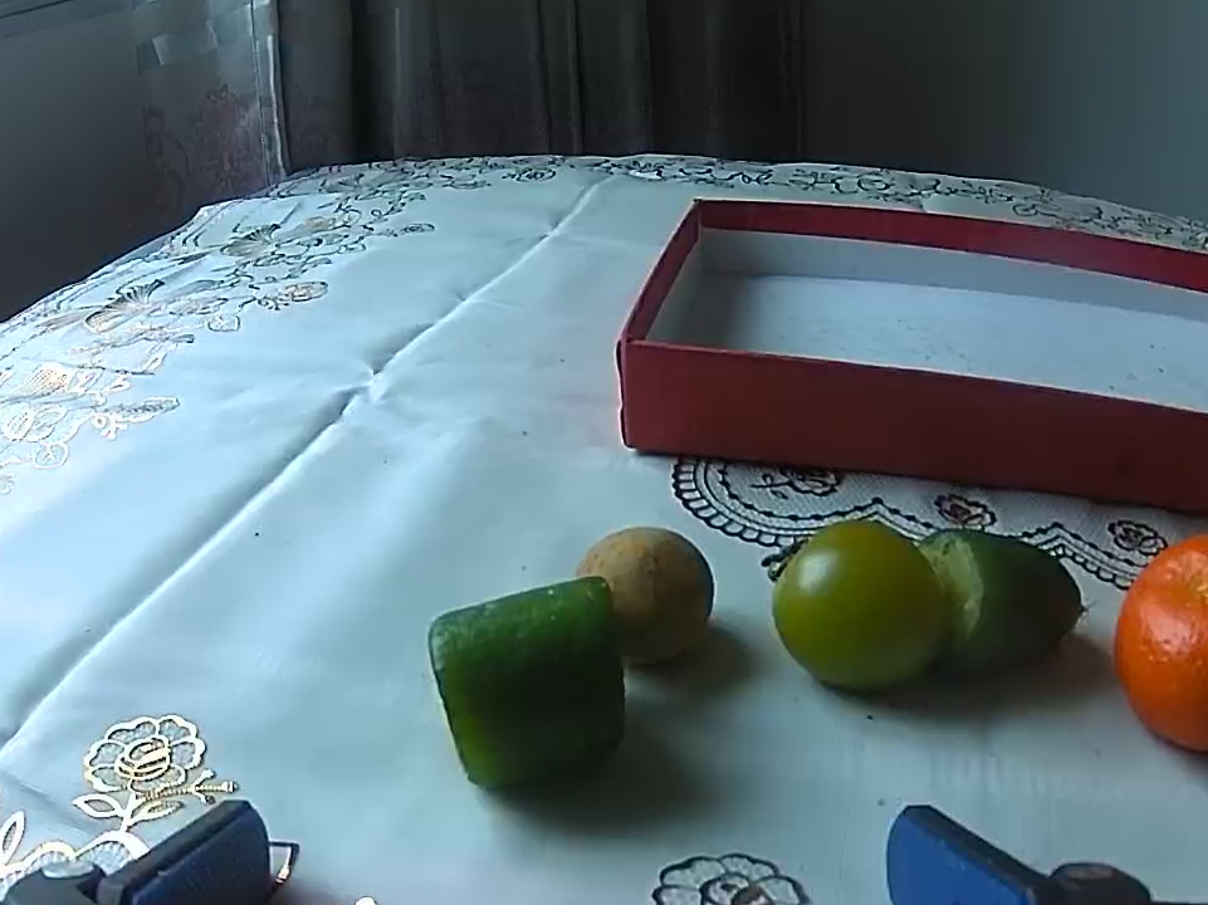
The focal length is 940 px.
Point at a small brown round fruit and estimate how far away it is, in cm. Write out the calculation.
Pixel: (658, 578)
Endpoints: (621, 531), (687, 649)
Apparent size = sqrt((687 - 621)**2 + (649 - 531)**2) = 135 px
Actual size ~ 2.8 cm
Distance from the camera = focal length * actual size / apparent size = 940 * 2.8 / 135 = 19.5 cm
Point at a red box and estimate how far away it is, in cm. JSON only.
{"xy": [909, 299], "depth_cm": 37.3}
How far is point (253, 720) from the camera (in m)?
0.19
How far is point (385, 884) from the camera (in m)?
0.15
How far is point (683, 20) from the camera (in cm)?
106.6
